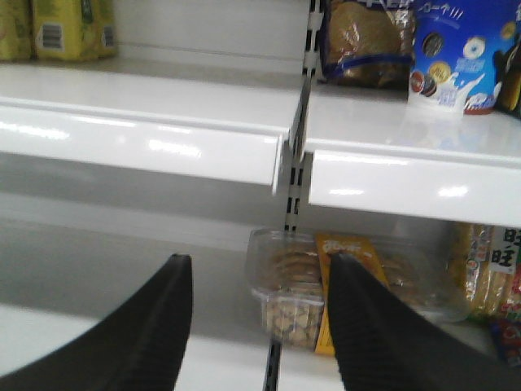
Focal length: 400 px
Quick one: fingertip distance to the yellow label at <66, 24> in mm? 445 mm
